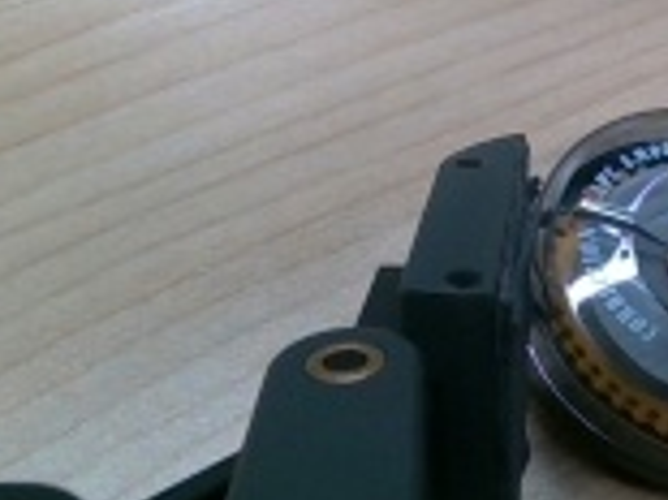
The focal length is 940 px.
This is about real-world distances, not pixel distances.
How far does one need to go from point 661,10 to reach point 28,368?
10.9 centimetres

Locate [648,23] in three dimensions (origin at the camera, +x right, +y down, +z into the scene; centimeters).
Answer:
(5.2, -3.8, 14.9)

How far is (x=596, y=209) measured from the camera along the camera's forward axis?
100mm

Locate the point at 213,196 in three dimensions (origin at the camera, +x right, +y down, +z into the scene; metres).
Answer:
(-0.015, -0.007, 0.134)

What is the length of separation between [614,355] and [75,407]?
6.3 cm

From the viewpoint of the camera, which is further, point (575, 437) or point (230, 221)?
point (230, 221)

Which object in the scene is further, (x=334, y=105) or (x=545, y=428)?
(x=334, y=105)

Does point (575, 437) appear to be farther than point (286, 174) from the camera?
No

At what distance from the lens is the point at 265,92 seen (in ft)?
0.467

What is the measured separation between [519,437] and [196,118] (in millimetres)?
76

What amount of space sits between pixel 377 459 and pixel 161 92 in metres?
0.093

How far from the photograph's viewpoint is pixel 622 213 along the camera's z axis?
99 mm

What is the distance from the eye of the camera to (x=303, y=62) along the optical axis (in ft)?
0.476

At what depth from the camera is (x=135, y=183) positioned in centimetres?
13.5

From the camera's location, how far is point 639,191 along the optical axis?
0.331 ft

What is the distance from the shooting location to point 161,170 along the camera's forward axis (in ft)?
0.446

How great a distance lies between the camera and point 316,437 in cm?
6.5

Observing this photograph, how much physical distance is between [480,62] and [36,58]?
0.064m

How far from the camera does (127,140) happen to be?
5.46 inches

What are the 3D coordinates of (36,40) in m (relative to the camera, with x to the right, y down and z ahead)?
(-0.042, -0.031, 0.148)
